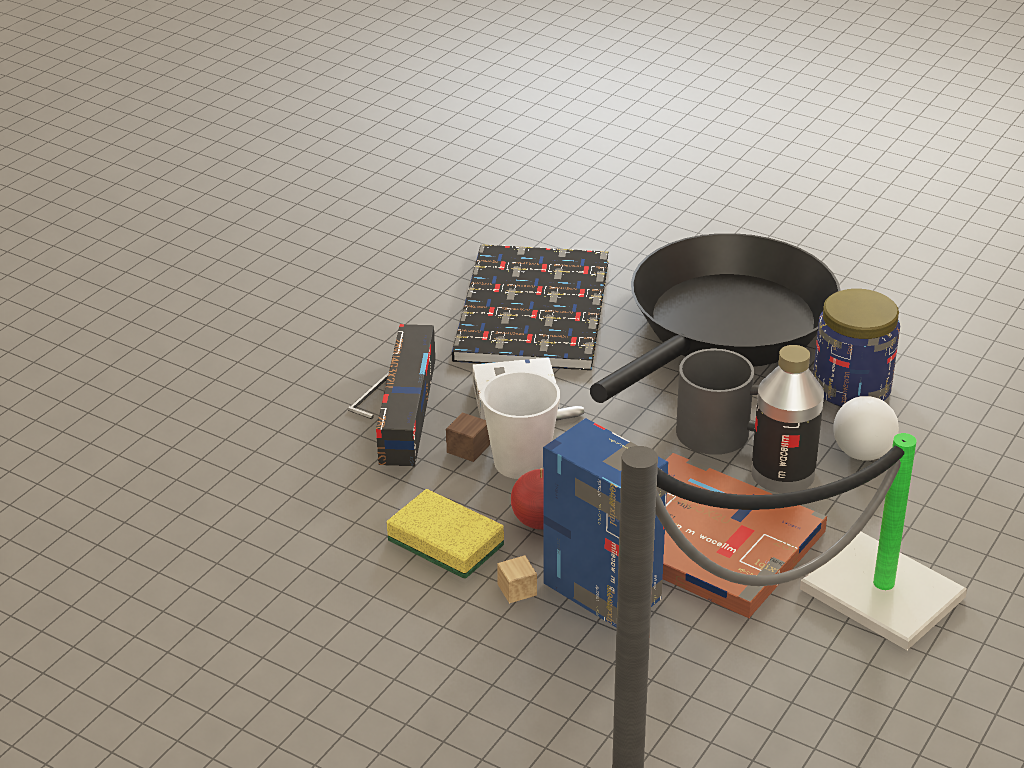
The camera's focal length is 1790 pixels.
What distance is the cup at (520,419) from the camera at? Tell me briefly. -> Close to 5.9 feet.
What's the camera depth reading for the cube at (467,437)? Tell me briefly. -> About 6.1 feet.
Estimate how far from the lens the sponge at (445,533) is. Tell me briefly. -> Its depth is about 5.7 feet.
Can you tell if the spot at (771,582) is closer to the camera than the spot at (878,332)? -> yes
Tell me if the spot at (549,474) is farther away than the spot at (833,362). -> no
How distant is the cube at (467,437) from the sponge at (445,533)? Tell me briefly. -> It comes to 0.5 feet.
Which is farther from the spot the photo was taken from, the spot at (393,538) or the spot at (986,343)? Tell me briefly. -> The more distant is the spot at (986,343).
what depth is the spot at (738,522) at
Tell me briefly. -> Maybe 5.8 feet.
